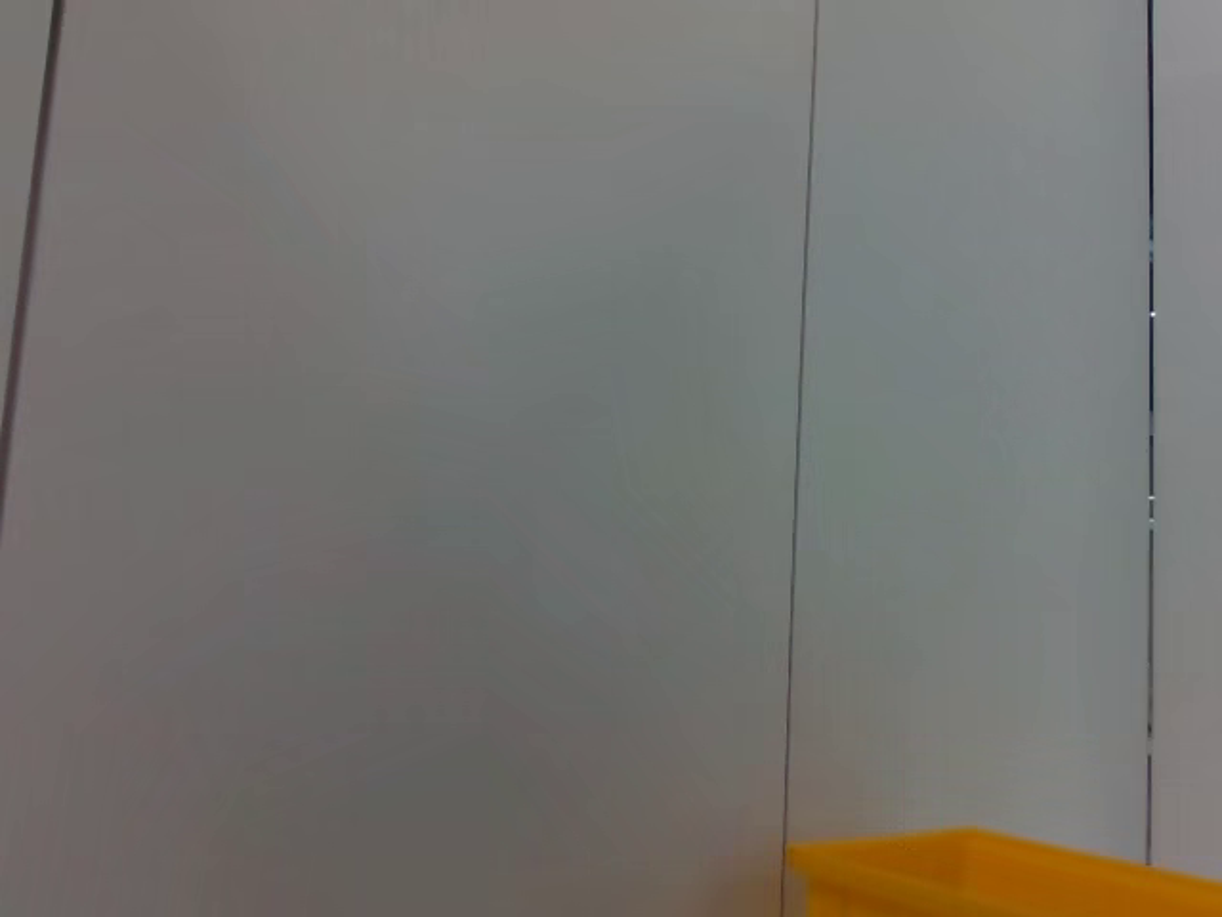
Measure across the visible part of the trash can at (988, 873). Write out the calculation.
Real size ≈ 18.0 cm
Endpoints: (793, 873), (1177, 873)
Size in the image = 1177 - 793 = 384 px
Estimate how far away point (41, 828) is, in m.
0.395
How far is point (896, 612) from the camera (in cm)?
69.9
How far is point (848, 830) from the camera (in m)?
0.659
